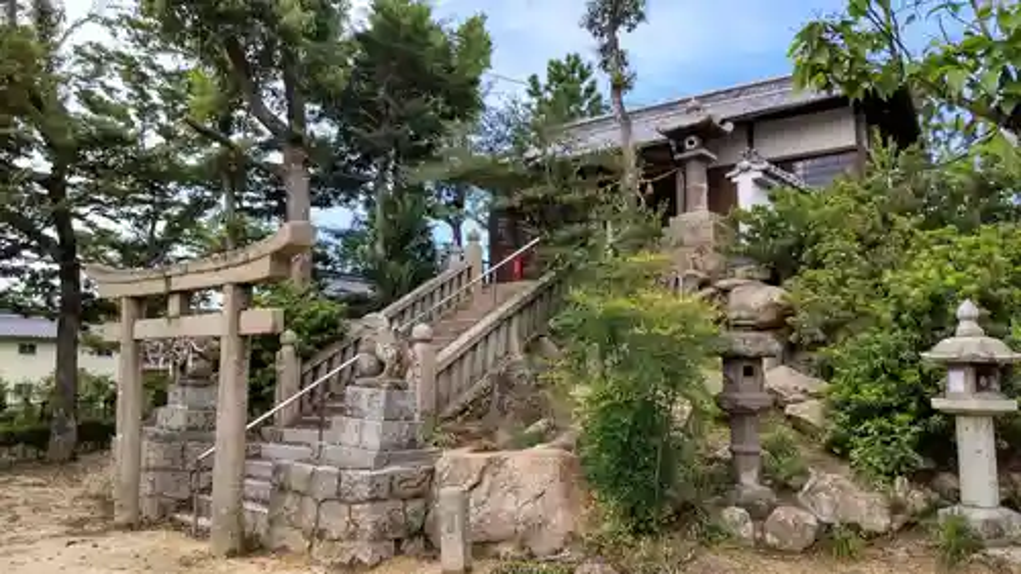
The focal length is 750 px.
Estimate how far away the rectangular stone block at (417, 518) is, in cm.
734.0
